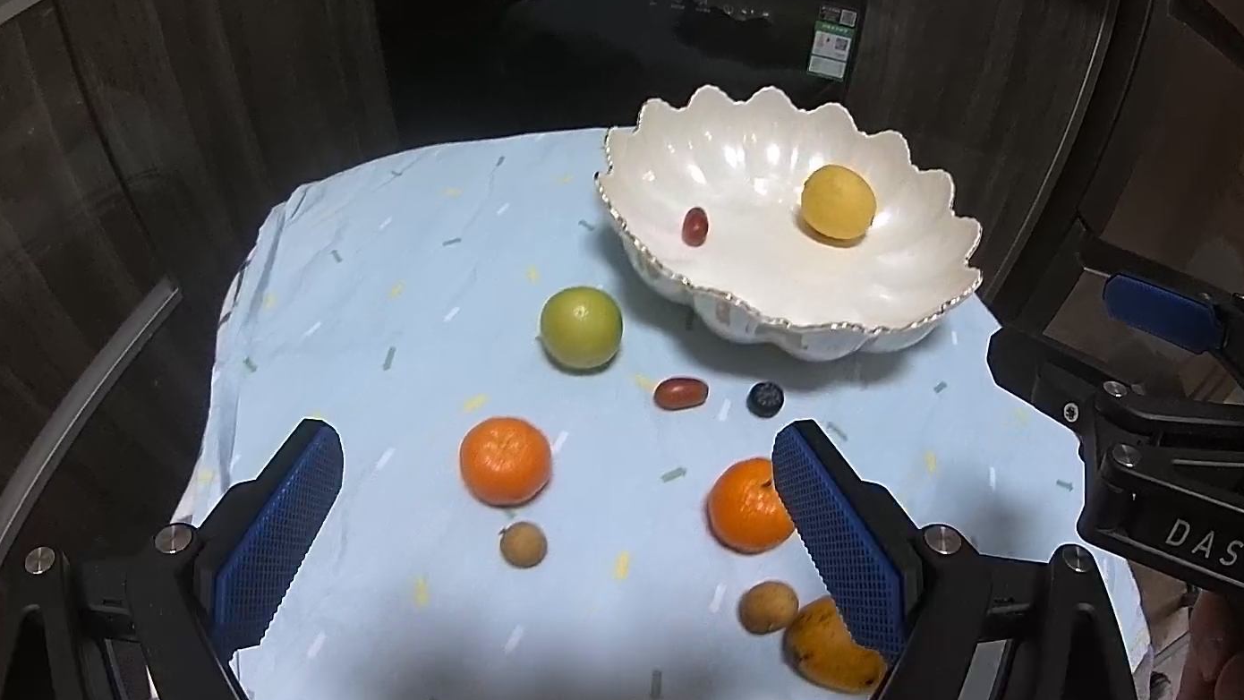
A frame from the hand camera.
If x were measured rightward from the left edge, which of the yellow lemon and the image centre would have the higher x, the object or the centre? the object
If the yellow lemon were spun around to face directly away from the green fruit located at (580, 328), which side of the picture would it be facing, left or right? right
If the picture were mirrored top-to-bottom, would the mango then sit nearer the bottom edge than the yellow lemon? no
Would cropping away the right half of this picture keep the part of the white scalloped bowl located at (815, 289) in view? no
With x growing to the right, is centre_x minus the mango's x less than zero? yes
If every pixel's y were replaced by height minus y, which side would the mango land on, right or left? right
